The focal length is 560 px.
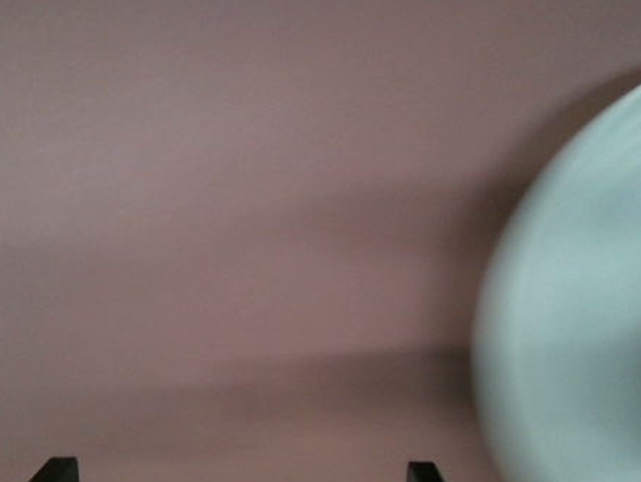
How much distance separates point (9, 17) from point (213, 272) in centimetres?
14.5

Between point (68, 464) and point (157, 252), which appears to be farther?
point (157, 252)

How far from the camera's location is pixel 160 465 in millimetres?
262

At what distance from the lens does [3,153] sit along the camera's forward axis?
0.251m

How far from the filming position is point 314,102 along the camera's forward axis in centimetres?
24.0

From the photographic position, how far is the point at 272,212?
245 mm

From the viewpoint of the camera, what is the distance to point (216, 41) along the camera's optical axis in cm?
23.9

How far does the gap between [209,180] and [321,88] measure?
0.205 ft

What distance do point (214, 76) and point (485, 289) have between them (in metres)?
0.148

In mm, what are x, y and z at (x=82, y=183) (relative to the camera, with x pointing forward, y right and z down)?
(249, -109, -26)

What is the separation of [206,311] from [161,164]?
0.069m

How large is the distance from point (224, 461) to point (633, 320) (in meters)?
0.192

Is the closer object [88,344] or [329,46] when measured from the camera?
[329,46]

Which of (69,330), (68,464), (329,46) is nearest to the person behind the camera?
(68,464)

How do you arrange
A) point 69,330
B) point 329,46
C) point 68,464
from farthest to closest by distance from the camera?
point 69,330, point 329,46, point 68,464

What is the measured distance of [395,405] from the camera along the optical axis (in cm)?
25.1

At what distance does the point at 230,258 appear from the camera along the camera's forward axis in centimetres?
24.9

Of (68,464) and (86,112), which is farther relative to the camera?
(86,112)

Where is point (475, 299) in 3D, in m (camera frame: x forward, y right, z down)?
(0.244, 0.066, 0.026)

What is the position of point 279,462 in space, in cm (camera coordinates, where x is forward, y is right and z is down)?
(25.8, -2.0, 10.5)

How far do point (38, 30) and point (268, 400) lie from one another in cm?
19.6

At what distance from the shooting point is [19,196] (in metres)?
0.252

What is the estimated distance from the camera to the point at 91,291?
0.255 meters
